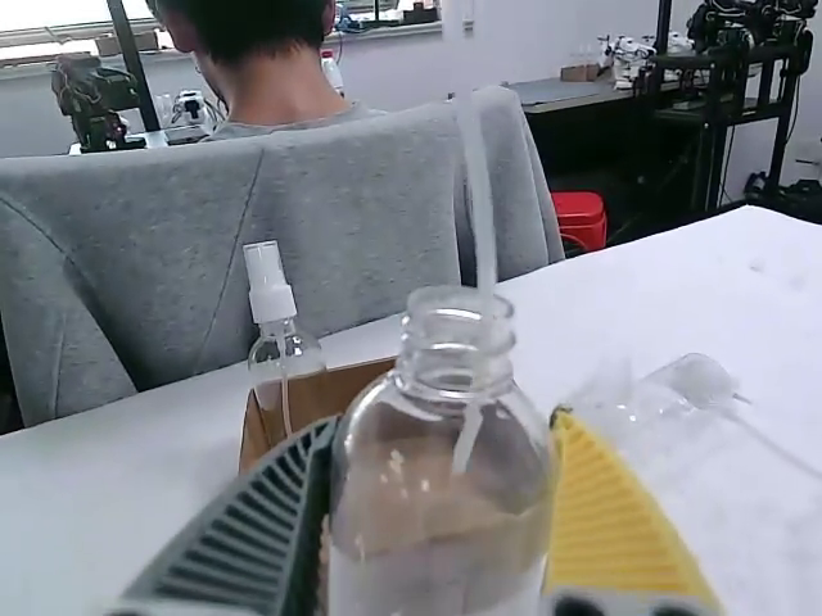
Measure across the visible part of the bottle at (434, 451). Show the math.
Actual size ≈ 4.2 cm
Edges: (333, 450), (551, 454)
Size in the image = √((551 - 333)² + (454 - 450)²) = 218 px
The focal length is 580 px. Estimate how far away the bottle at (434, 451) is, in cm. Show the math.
Depth = focal length · actual size / size in the image = 580 · 4.2 / 218 = 11.2 cm
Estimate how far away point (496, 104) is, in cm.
55.5
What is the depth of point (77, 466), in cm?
43.0
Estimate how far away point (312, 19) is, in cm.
58.1
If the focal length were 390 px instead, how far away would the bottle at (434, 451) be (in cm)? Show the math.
Depth = focal length · actual size / size in the image = 390 · 4.2 / 218 = 7.5 cm
